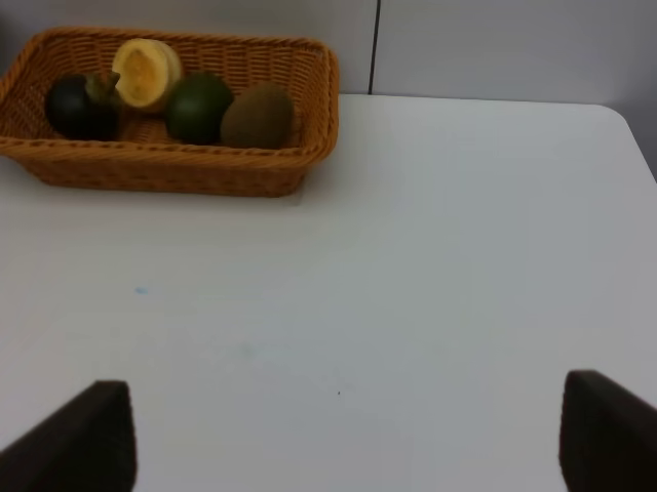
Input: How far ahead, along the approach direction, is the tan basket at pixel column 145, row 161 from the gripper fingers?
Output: 37.3 cm
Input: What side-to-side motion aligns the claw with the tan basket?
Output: 14.5 cm left
